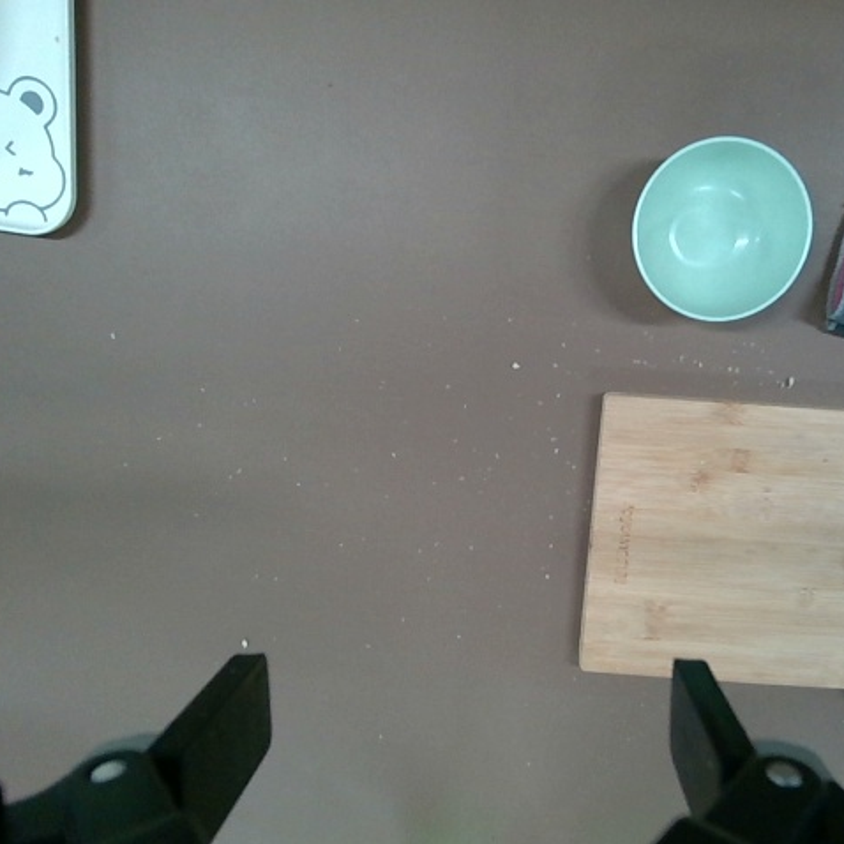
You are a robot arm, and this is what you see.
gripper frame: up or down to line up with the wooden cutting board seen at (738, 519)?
down
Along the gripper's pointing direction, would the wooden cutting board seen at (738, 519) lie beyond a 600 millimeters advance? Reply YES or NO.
NO
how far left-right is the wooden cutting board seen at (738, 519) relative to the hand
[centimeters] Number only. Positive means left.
-18.6
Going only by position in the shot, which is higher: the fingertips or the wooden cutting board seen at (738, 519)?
the wooden cutting board seen at (738, 519)
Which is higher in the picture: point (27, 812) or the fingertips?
the fingertips
